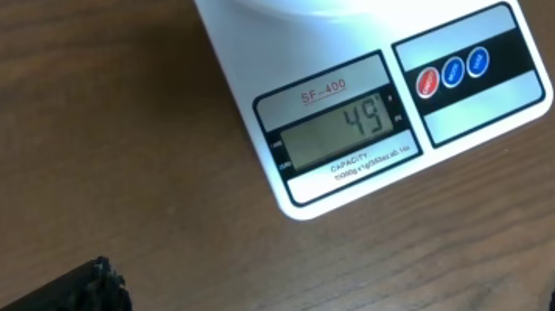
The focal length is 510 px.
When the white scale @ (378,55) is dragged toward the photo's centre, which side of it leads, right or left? Left
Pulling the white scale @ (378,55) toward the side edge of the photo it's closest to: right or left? Right
